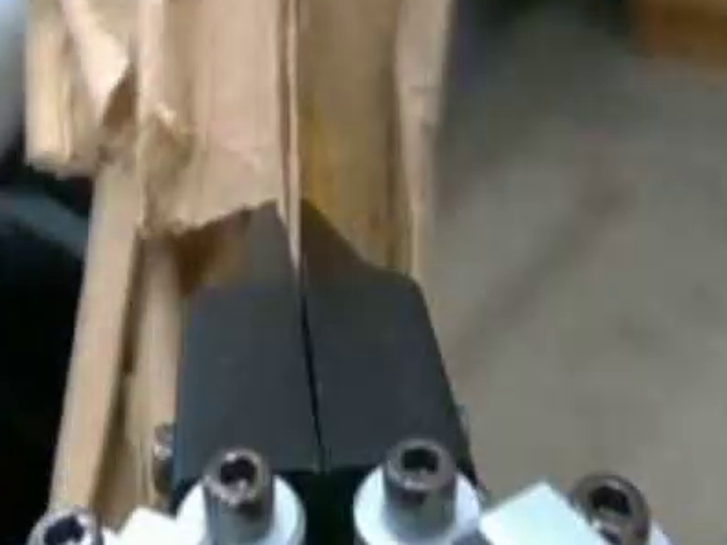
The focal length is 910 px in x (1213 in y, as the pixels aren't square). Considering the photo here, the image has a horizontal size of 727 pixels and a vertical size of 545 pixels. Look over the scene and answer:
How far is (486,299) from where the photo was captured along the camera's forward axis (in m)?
0.864

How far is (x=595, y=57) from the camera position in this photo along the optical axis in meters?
1.112

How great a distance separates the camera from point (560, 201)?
938mm

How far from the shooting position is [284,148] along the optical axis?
0.447 feet

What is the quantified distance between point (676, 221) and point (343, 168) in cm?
78.7

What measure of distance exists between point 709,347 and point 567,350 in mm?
106

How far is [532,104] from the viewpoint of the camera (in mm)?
1076

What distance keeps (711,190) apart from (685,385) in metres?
0.209

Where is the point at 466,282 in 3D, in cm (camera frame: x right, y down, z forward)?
(9.3, 0.5, 88.7)

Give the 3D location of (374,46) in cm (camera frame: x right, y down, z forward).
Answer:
(0.1, -2.9, 15.3)

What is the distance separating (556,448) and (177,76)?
624 millimetres

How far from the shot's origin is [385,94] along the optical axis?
0.155 meters

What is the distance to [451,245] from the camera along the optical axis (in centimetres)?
93.2

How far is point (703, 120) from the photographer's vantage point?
978 millimetres

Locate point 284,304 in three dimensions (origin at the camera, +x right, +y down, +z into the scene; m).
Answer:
(-0.010, 0.003, 0.117)

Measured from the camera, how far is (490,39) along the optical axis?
1201 millimetres
